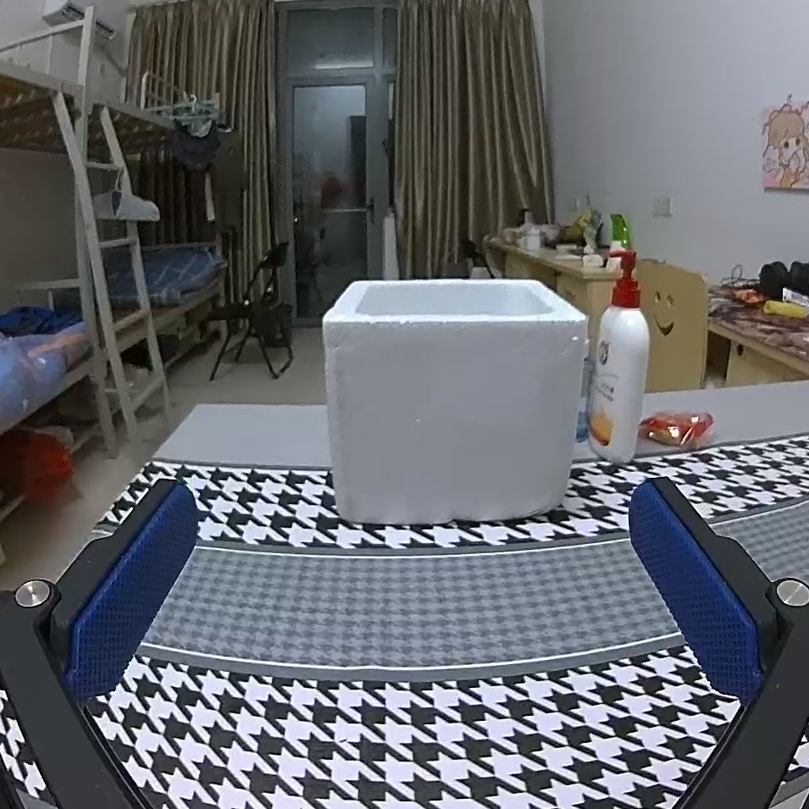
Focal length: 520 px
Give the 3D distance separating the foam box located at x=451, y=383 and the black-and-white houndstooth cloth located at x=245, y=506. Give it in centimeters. about 19.9 cm
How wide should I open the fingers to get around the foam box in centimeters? about 17.1 cm
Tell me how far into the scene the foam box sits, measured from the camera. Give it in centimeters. about 34.2 cm
